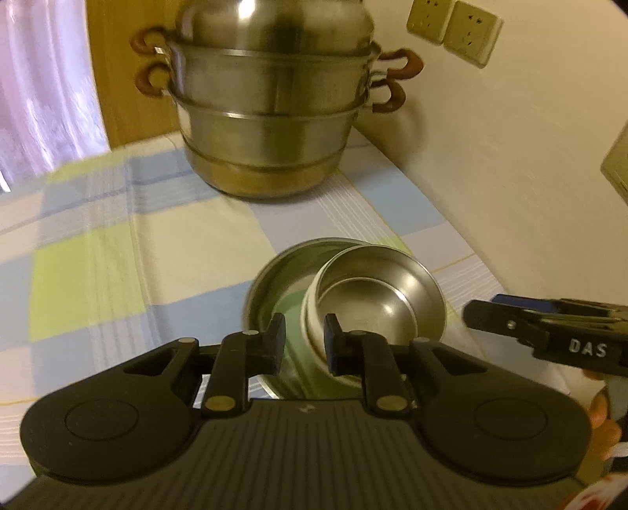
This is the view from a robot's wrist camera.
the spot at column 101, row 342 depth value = 0.255 meters.
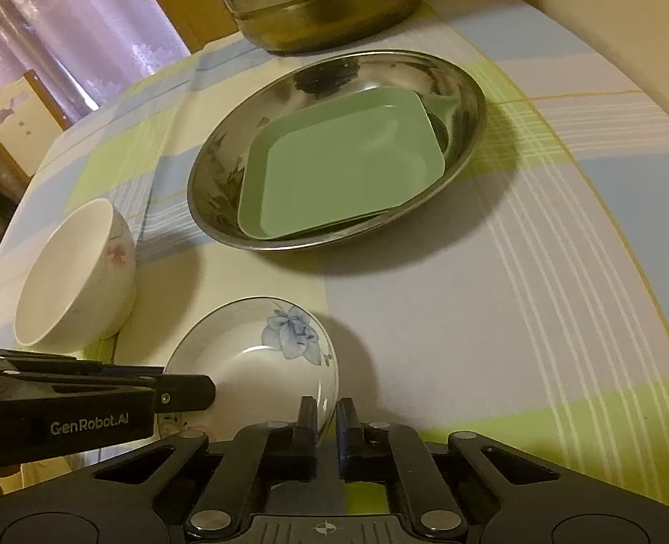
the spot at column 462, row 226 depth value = 0.215 meters.
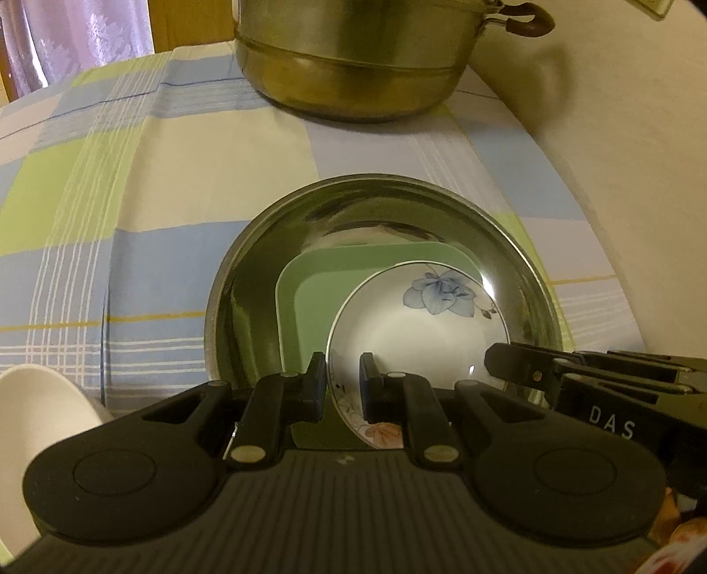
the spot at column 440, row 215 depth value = 0.218 meters.
